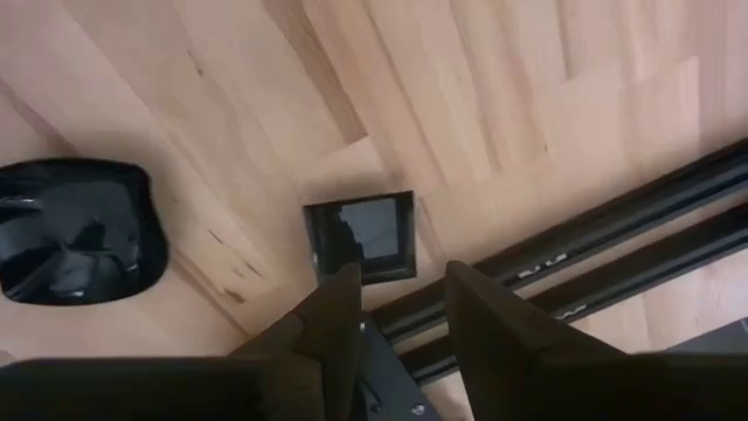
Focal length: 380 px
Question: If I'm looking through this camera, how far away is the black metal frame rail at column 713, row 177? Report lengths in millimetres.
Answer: 233 millimetres

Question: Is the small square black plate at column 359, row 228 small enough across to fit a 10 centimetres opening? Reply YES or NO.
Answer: YES

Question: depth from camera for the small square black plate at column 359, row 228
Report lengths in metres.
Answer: 0.221 metres

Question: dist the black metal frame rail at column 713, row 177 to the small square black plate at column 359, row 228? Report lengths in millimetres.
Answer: 222 millimetres

